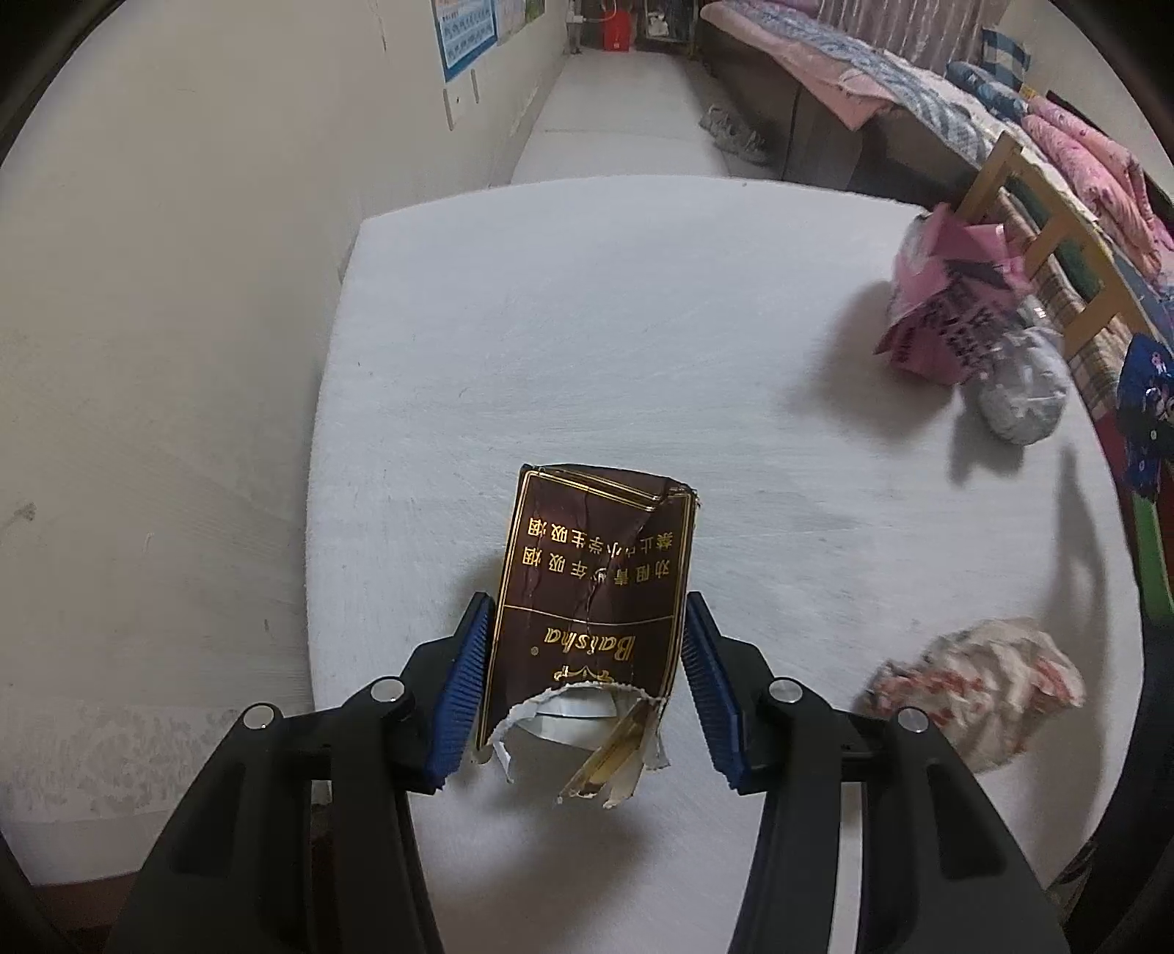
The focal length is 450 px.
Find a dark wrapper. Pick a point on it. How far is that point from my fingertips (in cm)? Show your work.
Where the fingertips would meet: at (587, 612), depth ≈ 13.1 cm
Dark wrapper: at (596, 551), depth ≈ 10.9 cm
Forward = object depth − fingertip depth = 10.9 − 13.1 = -2.2 cm
Right of the fingertips ≈ 0.2 cm
Down from the fingertips ≈ -2.1 cm
Straight-line distance = √(forward² + right² + down²) = √((-2.2)² + 0.2² + (-2.1)²) = 3.0 cm
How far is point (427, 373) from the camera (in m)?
0.19
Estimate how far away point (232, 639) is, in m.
0.27
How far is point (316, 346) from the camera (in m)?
0.38
